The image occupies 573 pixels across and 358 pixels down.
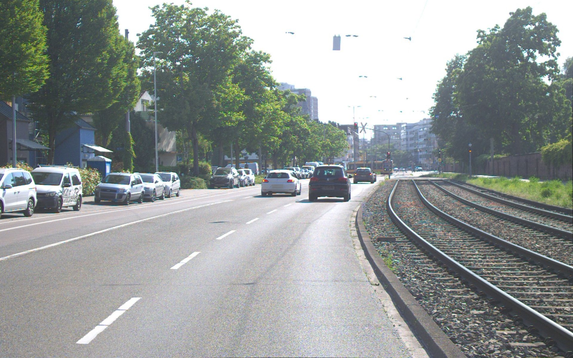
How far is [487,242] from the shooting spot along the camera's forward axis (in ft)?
68.0

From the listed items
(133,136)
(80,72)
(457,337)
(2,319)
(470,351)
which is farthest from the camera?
(133,136)

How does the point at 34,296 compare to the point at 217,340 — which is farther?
the point at 34,296

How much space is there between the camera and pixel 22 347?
27.7ft

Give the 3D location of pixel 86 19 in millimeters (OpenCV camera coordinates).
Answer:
(-10415, -8130, 53691)

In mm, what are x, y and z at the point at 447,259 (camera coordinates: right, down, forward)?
(2593, 1330, 16306)

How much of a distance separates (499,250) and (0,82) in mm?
30482

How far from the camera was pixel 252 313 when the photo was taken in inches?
412

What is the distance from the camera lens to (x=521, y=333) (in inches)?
366

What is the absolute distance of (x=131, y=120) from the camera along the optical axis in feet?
252

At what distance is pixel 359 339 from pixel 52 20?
131 feet

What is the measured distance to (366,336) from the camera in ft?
29.9

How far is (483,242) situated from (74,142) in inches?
1718

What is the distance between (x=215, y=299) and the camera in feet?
38.0

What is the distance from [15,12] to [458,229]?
84.0 ft

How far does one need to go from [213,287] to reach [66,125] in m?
45.4

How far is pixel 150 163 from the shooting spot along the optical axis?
78108 millimetres

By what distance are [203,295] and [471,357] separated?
4.68m

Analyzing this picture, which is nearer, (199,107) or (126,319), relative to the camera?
(126,319)

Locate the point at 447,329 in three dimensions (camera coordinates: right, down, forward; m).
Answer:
(1.50, 1.41, 9.42)

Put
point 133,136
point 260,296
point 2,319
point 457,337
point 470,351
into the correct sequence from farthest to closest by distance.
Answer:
1. point 133,136
2. point 260,296
3. point 2,319
4. point 457,337
5. point 470,351

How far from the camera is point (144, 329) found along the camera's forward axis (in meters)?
9.50

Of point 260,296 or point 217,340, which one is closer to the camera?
point 217,340
